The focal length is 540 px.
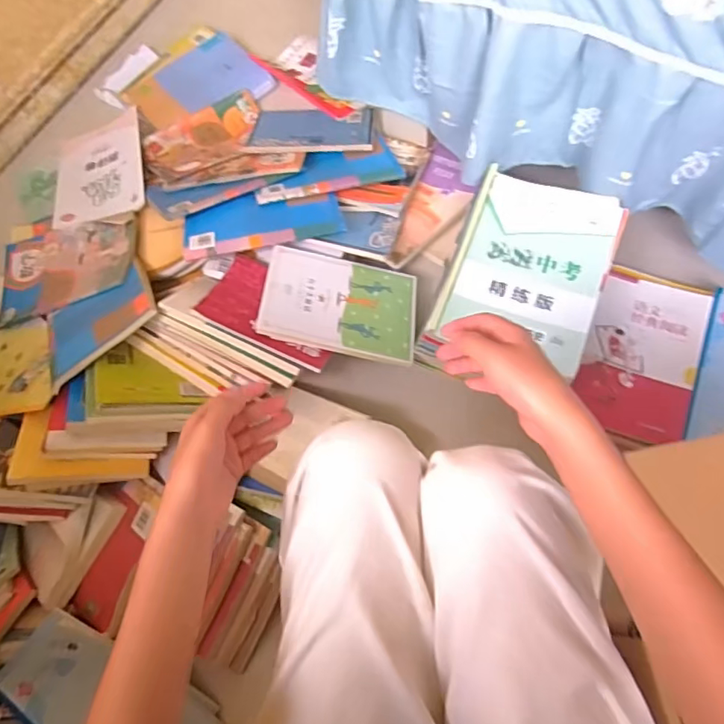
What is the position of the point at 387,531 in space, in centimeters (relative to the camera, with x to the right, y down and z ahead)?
(2.0, 13.0, 41.1)

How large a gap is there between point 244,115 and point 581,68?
0.68 meters

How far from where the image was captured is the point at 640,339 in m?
0.83

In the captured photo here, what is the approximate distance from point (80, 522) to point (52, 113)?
0.92 m

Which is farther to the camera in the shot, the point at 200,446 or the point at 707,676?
the point at 200,446

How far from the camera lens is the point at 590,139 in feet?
2.60

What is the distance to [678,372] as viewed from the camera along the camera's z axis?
2.619ft

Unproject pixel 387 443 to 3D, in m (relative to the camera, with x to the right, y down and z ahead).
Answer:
(0.021, 0.066, 0.434)

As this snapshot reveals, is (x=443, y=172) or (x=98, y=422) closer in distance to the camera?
(x=98, y=422)

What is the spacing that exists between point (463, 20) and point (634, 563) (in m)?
0.70

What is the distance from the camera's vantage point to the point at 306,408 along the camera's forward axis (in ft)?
2.61

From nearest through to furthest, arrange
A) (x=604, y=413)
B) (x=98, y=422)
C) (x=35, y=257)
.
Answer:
(x=98, y=422) < (x=604, y=413) < (x=35, y=257)

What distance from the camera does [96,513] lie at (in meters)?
0.75

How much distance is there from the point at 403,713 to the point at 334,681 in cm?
5.5

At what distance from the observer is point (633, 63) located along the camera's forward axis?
643 millimetres

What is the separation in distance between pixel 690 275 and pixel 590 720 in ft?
2.55

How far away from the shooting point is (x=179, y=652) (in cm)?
35.9

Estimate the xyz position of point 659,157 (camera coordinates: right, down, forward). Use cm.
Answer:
(41.5, -28.6, 74.9)

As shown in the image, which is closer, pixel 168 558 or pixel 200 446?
pixel 168 558

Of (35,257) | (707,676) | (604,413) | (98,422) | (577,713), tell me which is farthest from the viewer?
(35,257)

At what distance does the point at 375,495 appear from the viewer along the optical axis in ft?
1.36

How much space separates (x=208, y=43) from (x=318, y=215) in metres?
0.56

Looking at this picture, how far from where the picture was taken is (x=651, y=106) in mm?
670
